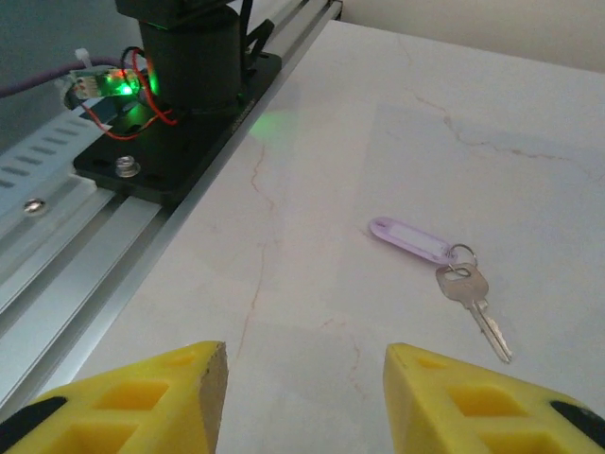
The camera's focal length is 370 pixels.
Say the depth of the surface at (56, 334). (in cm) 15.8
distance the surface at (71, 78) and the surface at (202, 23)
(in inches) 3.6
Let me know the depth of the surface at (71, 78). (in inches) 9.0
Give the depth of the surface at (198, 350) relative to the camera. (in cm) 8.3
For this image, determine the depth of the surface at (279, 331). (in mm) 165
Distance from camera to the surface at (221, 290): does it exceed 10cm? yes
